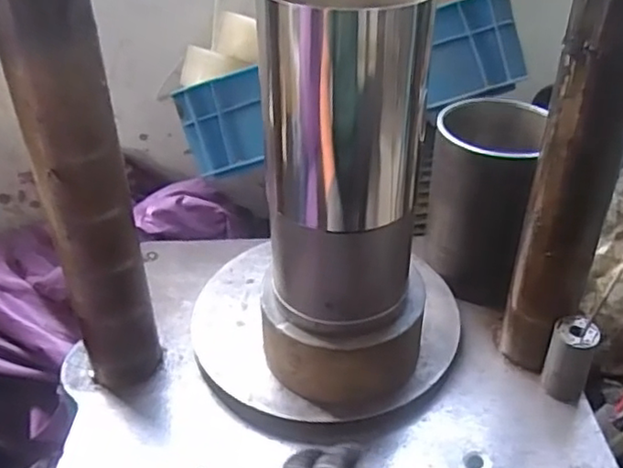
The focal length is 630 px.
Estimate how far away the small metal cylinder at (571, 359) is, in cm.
56.8
